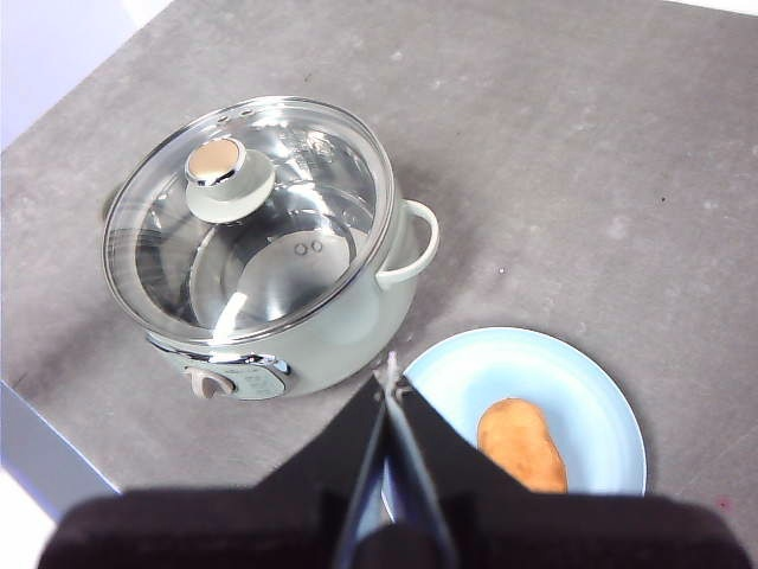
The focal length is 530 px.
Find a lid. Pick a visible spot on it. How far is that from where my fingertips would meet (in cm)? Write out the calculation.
Where the fingertips would meet: pixel (387, 385), depth ≈ 13.4 cm
Lid: pixel (256, 210), depth ≈ 39.2 cm
Forward = object depth - fingertip depth = 39.2 - 13.4 = 25.8 cm
Right of the fingertips ≈ -9.7 cm
Down from the fingertips ≈ -7.9 cm
Total distance = √(forward² + right² + down²) = √(25.8² + (-9.7)² + (-7.9)²) = 28.7 cm
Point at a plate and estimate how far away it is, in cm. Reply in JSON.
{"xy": [477, 368], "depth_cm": 46.1}
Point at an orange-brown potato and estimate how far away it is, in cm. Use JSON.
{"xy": [514, 435], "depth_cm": 38.2}
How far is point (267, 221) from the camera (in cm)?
53.2
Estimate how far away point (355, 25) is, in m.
0.74
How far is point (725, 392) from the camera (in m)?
0.42
